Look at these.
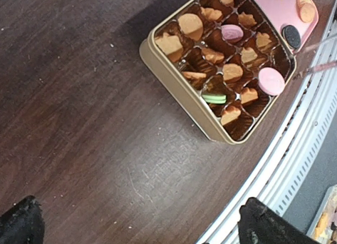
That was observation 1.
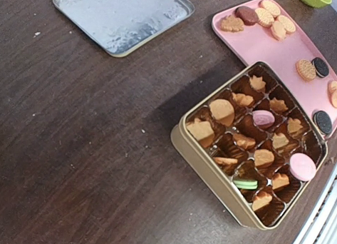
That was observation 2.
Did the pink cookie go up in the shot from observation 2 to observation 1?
yes
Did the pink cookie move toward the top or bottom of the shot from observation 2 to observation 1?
top
